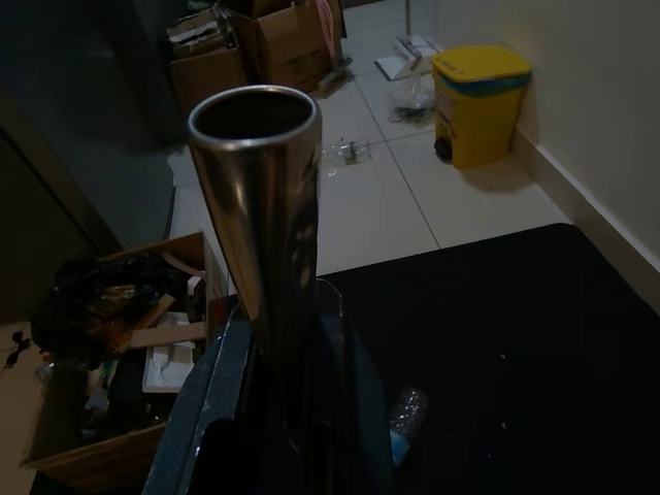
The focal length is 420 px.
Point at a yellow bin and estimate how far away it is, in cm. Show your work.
Location: (482, 79)
Opposite edges: (436, 106), (518, 106)
Apparent size = 518 − 436 = 82 px
True size ≈ 21.7 cm
Depth = focal length × true size / apparent size = 420 × 21.7 / 82 = 111.1 cm
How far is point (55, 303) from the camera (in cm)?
71.8
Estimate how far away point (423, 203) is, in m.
1.158
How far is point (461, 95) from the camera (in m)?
1.067
